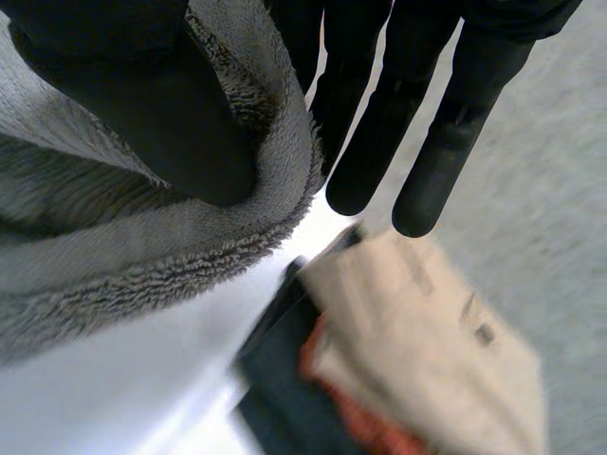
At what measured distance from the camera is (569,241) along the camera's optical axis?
1.841 feet

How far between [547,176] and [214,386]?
1.759 feet

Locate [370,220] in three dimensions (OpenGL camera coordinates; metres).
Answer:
(0.124, 0.007, -0.661)

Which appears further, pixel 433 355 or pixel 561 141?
pixel 561 141

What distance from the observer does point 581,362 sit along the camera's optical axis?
0.617 metres

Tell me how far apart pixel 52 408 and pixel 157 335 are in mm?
79

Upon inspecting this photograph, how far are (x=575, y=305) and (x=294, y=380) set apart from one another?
545 millimetres

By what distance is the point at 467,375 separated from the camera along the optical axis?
0.771 ft

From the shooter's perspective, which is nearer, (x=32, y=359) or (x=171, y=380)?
(x=32, y=359)

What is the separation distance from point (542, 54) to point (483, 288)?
0.364m

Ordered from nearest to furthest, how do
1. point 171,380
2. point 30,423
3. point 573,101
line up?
point 30,423, point 171,380, point 573,101

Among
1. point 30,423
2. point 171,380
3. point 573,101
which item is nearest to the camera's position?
point 30,423

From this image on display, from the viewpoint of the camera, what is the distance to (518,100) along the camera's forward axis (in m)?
0.522

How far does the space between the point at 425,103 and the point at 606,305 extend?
16.59 inches

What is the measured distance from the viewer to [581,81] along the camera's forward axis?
491 mm

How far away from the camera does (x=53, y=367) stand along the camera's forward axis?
21.7 centimetres

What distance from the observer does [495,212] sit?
585mm

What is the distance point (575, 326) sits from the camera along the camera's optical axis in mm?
601

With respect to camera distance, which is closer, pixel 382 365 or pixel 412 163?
pixel 382 365

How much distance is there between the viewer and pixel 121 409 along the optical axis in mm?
229

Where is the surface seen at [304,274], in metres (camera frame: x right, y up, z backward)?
(0.003, -0.035, -0.264)

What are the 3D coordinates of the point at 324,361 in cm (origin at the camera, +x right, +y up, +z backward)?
(1.6, -9.0, -24.4)

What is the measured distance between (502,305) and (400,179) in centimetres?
27.7
